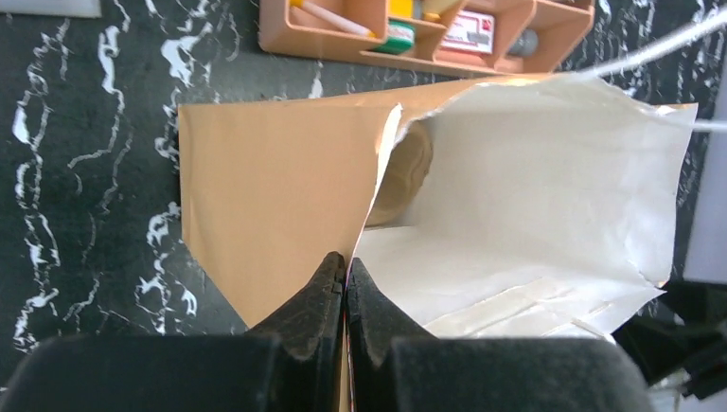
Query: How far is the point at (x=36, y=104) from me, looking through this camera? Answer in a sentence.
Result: It's 30.5 centimetres away.
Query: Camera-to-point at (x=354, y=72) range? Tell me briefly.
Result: Estimated at 41.6 centimetres.
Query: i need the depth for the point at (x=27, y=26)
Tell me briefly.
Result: Estimated at 29.6 centimetres.
